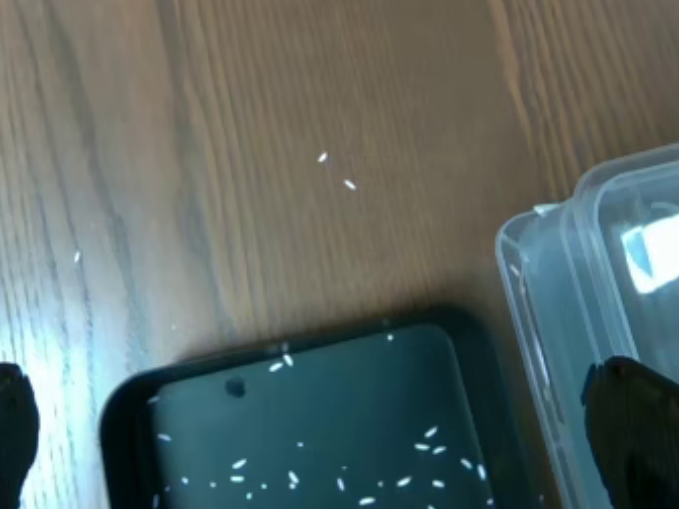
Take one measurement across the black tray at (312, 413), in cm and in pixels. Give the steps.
Actual size ≈ 20.6 cm
Edges: (102, 418), (512, 418)
Apparent size = 512 − 102 = 410 px
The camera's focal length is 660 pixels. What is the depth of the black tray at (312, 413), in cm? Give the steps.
Depth = focal length × actual size ÷ apparent size = 660 × 20.6 ÷ 410 = 33.2 cm
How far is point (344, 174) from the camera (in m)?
0.360
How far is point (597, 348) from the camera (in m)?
0.267
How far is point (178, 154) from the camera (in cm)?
35.6
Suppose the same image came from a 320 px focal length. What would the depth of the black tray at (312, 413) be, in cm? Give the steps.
Depth = focal length × actual size ÷ apparent size = 320 × 20.6 ÷ 410 = 16.1 cm
